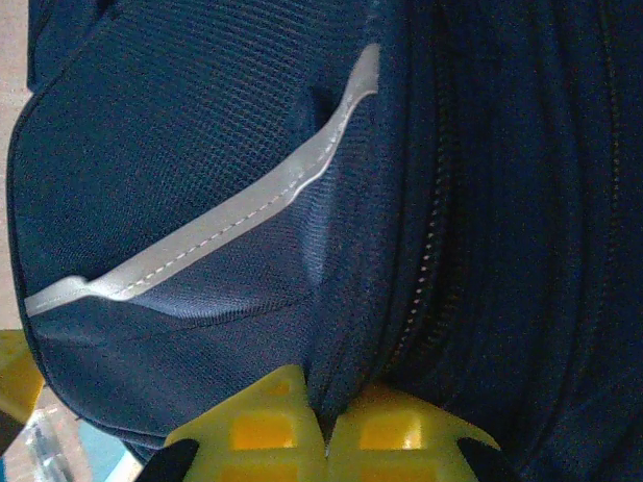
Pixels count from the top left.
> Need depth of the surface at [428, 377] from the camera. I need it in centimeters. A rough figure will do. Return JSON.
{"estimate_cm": 8}
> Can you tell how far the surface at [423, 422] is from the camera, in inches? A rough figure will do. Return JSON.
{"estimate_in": 3}
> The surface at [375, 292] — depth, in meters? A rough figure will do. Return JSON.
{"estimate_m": 0.07}
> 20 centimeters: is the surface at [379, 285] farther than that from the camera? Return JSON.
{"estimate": false}
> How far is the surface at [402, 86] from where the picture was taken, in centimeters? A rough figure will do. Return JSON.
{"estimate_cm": 7}
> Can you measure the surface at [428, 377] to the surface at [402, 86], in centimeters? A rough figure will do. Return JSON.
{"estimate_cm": 6}
